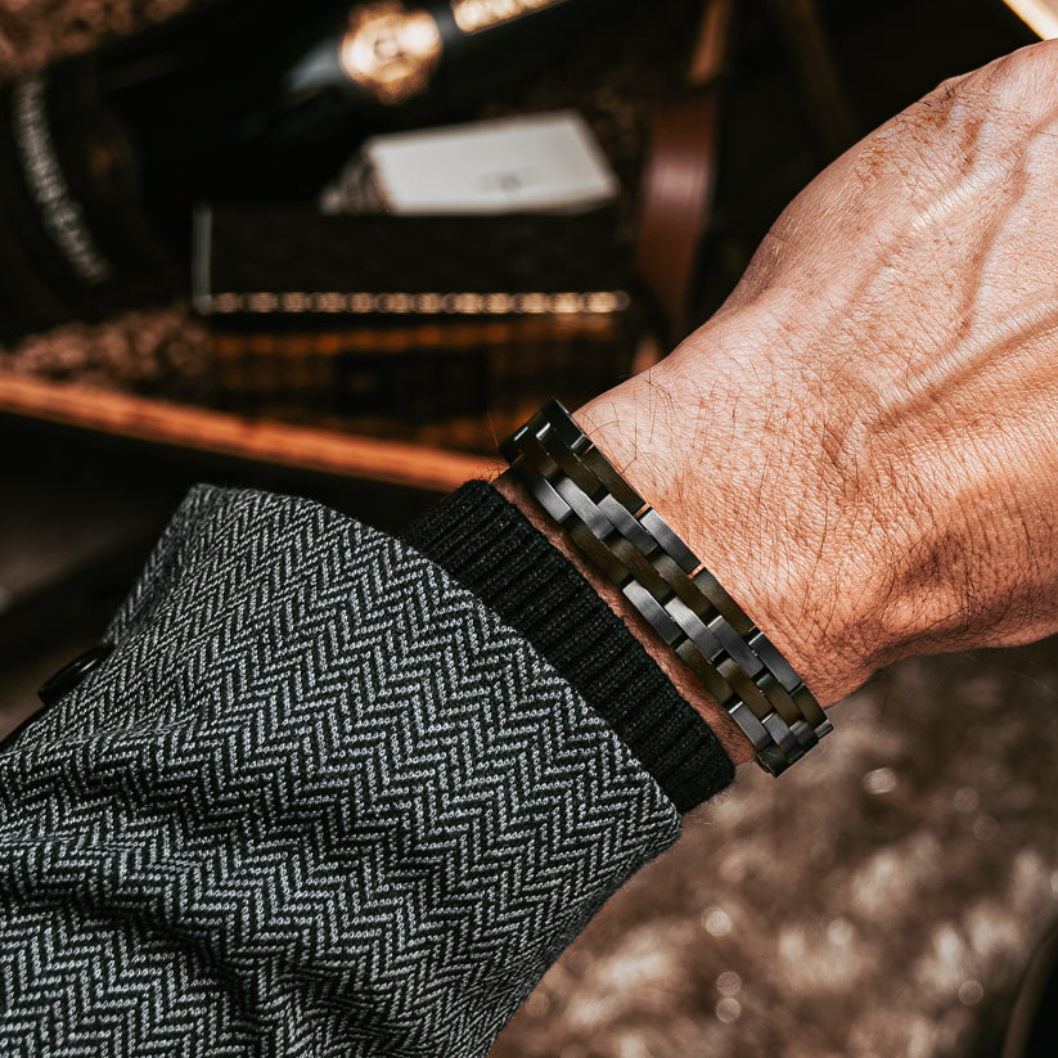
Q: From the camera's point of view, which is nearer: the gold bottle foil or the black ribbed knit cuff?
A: the black ribbed knit cuff
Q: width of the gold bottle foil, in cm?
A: 3.3 centimetres
